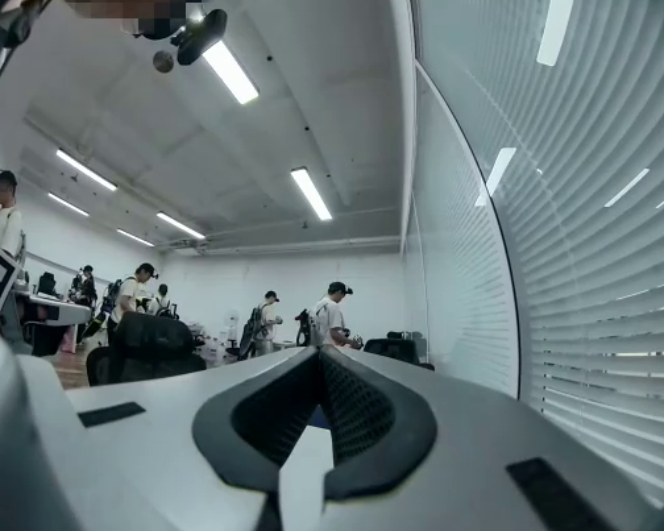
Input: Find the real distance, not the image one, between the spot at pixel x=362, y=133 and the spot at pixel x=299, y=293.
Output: ~326.6 cm.
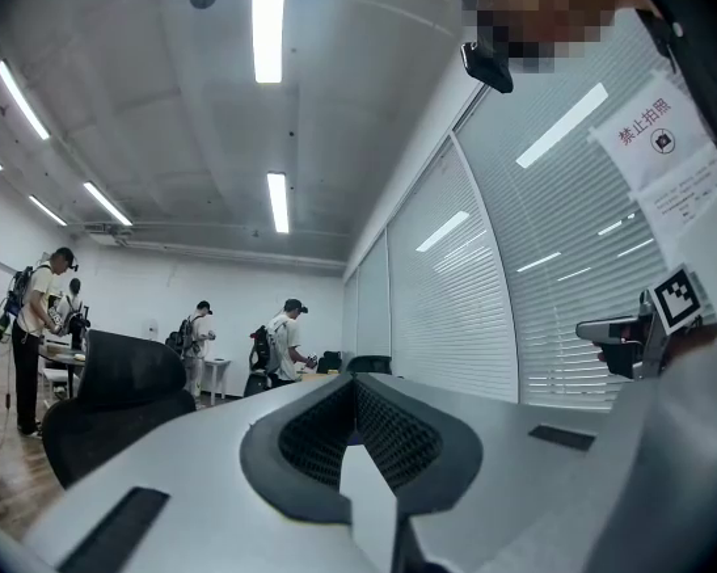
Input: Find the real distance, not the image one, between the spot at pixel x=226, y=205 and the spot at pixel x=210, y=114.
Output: ~194.2 cm.
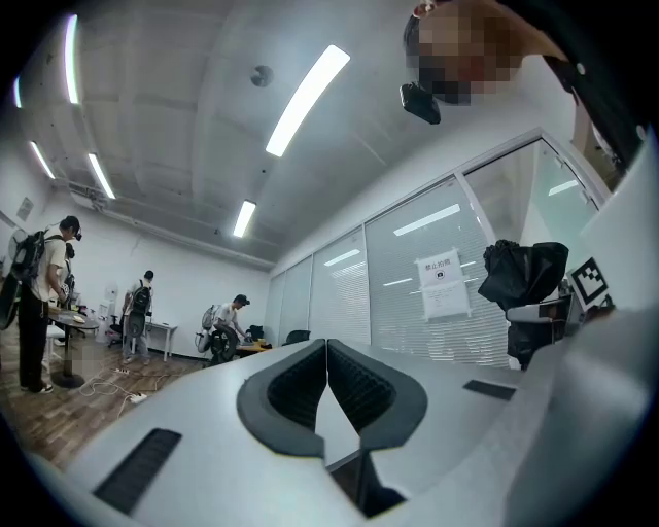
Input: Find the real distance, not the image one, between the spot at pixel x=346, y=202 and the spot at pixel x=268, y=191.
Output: ~167.4 cm.
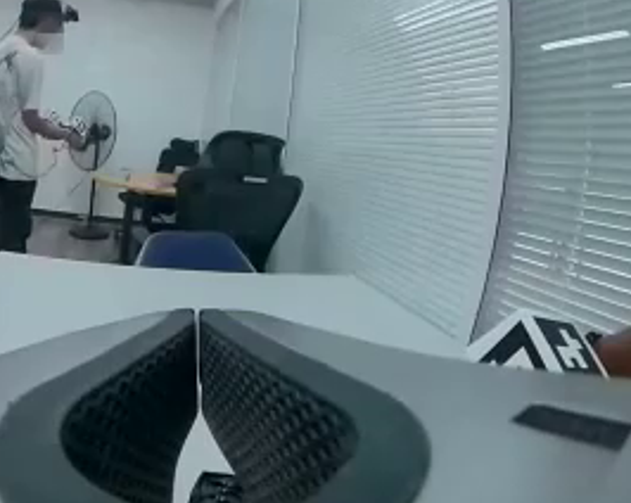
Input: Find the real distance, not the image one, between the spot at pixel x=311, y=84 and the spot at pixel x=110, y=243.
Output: ~264.8 cm.
